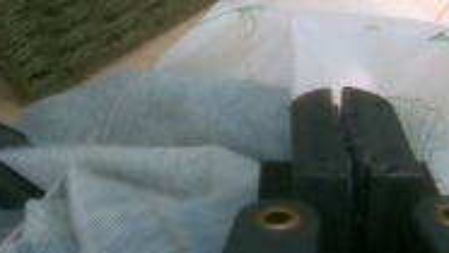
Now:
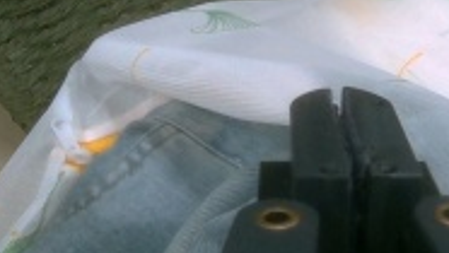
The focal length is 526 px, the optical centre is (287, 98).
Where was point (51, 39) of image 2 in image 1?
out of view
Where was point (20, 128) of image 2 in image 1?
out of view
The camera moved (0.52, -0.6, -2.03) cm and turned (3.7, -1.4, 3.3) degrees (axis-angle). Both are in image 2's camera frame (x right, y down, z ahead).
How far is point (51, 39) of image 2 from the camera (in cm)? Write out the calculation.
Match in image 1: out of view, so can't triangulate
Depth by eye: about 25.2 cm
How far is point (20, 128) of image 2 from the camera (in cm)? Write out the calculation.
Match in image 1: out of view, so can't triangulate
Depth by eye: about 31.2 cm
